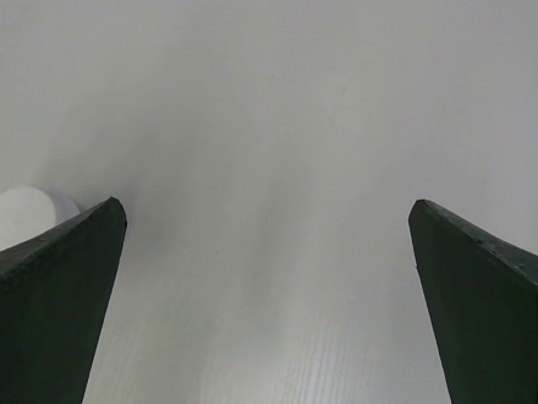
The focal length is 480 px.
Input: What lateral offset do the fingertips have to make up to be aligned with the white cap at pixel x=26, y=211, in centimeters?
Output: 13.6 cm to the left
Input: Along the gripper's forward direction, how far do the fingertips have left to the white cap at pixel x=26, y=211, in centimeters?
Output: About 6.2 cm
